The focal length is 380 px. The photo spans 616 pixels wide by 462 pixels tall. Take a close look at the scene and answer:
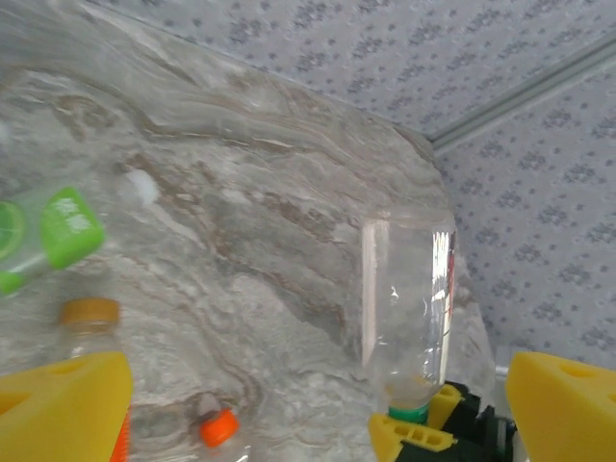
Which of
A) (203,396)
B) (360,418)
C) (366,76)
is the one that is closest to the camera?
(203,396)

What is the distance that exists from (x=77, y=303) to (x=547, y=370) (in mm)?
286

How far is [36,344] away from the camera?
274mm

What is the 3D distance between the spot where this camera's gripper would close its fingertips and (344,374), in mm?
392

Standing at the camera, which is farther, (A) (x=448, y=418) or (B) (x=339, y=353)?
(B) (x=339, y=353)

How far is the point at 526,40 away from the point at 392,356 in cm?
61.2

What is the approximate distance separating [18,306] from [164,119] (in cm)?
22.6

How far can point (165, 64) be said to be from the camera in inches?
16.92

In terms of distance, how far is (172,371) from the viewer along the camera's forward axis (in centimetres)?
33.0

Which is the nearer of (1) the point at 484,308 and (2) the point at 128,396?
(2) the point at 128,396

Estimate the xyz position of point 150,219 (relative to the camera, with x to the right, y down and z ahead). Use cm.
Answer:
(-15.5, -1.1, 36.1)

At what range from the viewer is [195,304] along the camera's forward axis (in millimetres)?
364

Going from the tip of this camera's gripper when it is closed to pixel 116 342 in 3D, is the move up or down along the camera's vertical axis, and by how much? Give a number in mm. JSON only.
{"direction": "down", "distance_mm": 54}

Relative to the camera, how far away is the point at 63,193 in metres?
0.265

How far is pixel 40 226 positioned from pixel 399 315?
24.8 cm

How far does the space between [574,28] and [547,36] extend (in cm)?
4.2

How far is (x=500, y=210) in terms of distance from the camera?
784mm

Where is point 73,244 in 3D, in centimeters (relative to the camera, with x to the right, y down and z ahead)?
(-16.6, 0.9, 26.0)

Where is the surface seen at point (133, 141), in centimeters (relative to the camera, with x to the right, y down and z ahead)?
(-17.9, -8.9, 37.4)

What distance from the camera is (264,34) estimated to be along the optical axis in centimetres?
49.9

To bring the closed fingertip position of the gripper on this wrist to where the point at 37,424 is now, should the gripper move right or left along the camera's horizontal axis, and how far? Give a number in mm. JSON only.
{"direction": "left", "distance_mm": 49}

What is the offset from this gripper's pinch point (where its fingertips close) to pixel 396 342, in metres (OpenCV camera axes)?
(0.056, 0.041, 0.166)

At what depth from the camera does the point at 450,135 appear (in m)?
0.851

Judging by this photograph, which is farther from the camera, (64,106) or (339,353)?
(339,353)

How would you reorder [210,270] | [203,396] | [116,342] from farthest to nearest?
[210,270] → [203,396] → [116,342]

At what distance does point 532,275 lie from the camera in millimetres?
730

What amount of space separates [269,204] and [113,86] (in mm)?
208
